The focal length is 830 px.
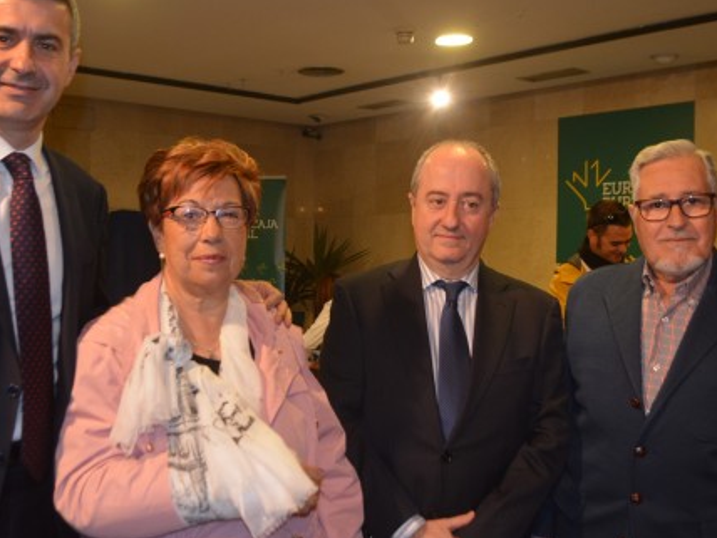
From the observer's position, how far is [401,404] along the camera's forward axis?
2.13 m

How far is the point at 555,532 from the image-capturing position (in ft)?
7.51

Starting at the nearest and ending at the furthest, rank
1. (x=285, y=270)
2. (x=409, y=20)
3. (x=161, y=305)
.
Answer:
1. (x=161, y=305)
2. (x=409, y=20)
3. (x=285, y=270)

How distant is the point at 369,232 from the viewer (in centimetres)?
1006

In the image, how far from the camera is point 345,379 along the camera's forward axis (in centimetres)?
219

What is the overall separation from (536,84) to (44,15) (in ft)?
22.4

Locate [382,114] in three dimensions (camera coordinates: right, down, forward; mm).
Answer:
(275, -1799, 9737)

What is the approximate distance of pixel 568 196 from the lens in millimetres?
8093

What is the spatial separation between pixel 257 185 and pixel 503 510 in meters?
0.99

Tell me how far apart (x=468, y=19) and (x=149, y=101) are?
14.0 feet

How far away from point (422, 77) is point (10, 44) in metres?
6.18

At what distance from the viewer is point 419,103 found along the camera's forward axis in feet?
29.2

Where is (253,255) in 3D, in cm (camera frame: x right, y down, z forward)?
(-112, -14, 875)

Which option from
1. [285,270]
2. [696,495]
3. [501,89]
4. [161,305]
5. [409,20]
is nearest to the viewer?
[161,305]

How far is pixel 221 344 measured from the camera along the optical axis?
1709 millimetres

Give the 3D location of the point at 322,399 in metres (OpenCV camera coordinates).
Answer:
(-0.08, 0.29, 1.85)

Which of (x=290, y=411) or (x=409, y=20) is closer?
(x=290, y=411)

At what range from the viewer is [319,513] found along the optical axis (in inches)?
72.7

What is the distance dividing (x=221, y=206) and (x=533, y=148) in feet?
23.0

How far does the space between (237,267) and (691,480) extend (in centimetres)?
120

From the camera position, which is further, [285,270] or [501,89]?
[285,270]

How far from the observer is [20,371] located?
1.57 metres

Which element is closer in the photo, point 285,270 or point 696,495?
point 696,495
